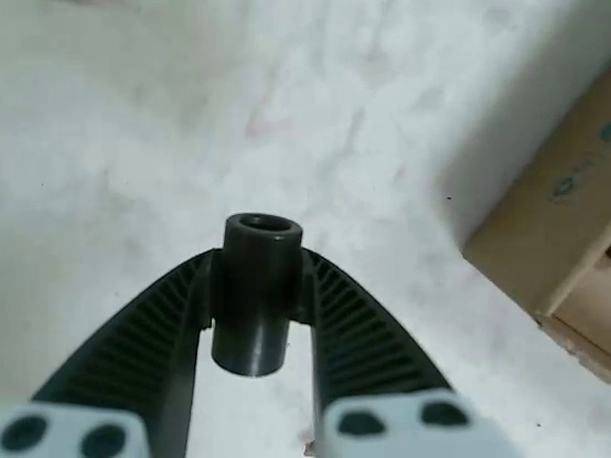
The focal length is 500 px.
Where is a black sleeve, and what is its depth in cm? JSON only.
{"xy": [258, 305], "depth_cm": 12.3}
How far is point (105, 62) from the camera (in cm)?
17.3
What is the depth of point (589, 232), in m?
0.14
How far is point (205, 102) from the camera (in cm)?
17.7
